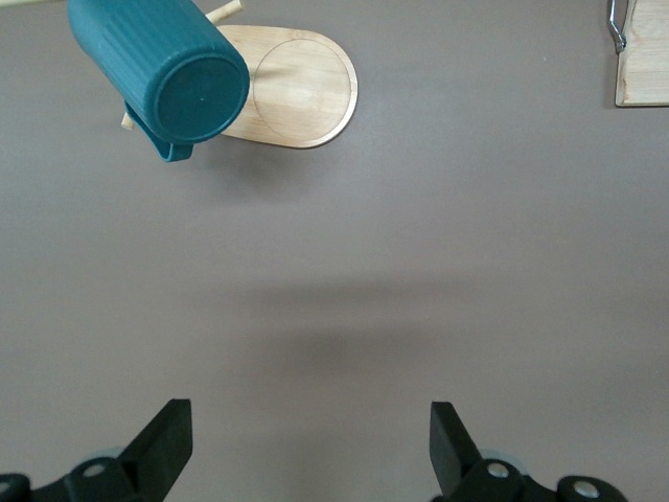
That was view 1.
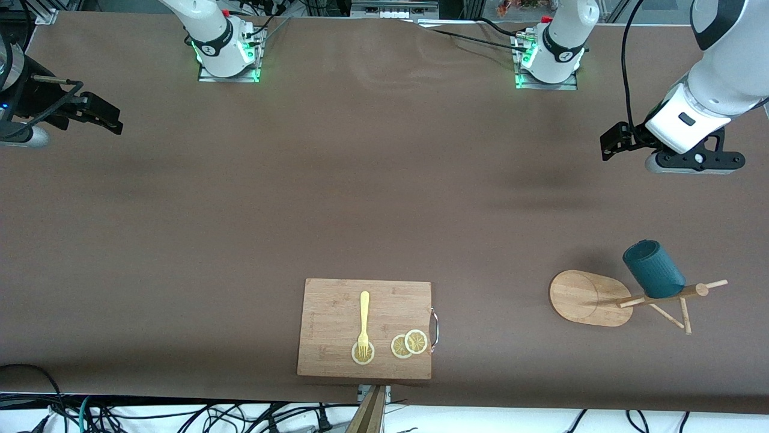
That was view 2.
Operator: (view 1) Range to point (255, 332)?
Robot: Approx. 55 cm.
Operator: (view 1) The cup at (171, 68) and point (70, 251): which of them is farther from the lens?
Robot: Point (70, 251).
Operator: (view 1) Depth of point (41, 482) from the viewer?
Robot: Approx. 60 cm.
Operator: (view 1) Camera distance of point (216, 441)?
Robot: Approx. 58 cm.
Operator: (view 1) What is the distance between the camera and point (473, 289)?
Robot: Approx. 53 cm.
